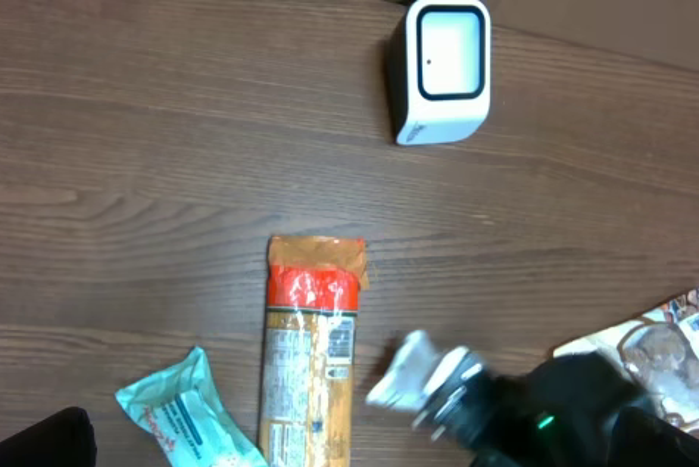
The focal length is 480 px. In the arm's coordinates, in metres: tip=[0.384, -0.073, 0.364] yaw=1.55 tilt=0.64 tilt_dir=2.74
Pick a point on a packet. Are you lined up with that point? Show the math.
Packet: pixel (171, 404)
Where the gripper would land, going straight down: (233, 350)
Error right in the image ≈ -0.052 m
Error up in the image ≈ -0.044 m
Image right, in the arm's axes = (cos(yaw), sin(yaw)) = (cos(1.55), sin(1.55)) = (0.021, 1.000)
Image up, in the arm's axes = (-sin(yaw), cos(yaw)) = (-1.000, 0.021)
Move = error right · image right + error up · image up = -0.052 · (0.021, 1.000) + (-0.044) · (-1.000, 0.021) = (0.043, -0.053) m
Goal = tip + move = (0.384, -0.073) + (0.043, -0.053) = (0.427, -0.126) m
Distance to move = √(0.043² + (-0.053)²) = 0.068 m
Lined up (within 0.02 m)? 0.068 ≥ 0.02, so no
